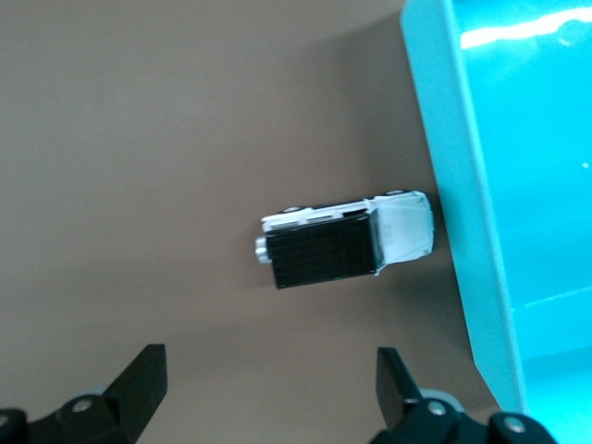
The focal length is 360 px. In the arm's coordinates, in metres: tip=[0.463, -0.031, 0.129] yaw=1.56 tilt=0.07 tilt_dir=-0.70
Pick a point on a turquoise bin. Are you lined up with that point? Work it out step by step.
Turquoise bin: pixel (502, 67)
Where the gripper would land: (287, 287)
Gap right in the picture ~ 0.156 m
Gap up in the picture ~ 0.153 m
Picture right, in the arm's axes = (cos(yaw), sin(yaw)) = (cos(1.56), sin(1.56)) = (0.011, 1.000)
Picture up, in the arm's axes = (-sin(yaw), cos(yaw)) = (-1.000, 0.011)
Move = gap right * picture right + gap up * picture up = 0.156 * (0.011, 1.000) + 0.153 * (-1.000, 0.011) = (-0.151, 0.158) m
New position = tip + move = (0.463, -0.031) + (-0.151, 0.158) = (0.312, 0.127) m
Distance to move = sqrt((-0.151)**2 + 0.158**2) = 0.219 m
Lined up (within 0.02 m)? 0.219 >= 0.02, so no
